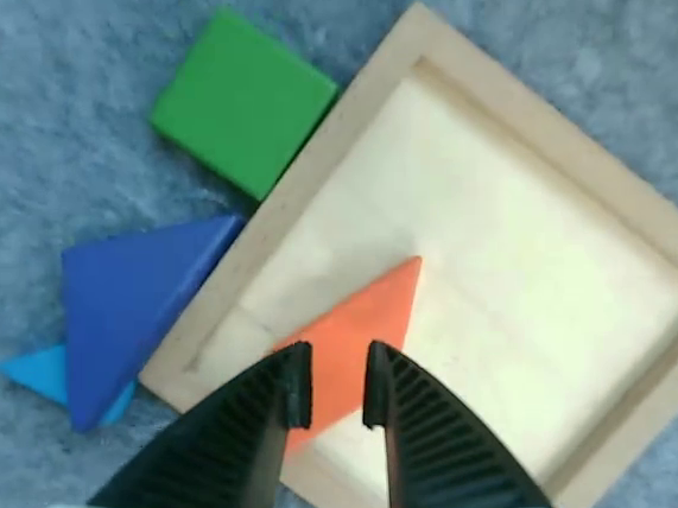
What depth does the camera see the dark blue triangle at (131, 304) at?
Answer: 13.5 cm
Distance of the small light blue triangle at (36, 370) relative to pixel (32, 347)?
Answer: 1.2 cm
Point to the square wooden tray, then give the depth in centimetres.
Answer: (295, 195), 13.6 cm
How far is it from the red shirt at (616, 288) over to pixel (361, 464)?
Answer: not found
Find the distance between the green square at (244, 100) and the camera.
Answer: 13.4 cm
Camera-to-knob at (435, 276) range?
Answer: not found
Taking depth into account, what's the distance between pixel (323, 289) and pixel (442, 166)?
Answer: 4.6 cm
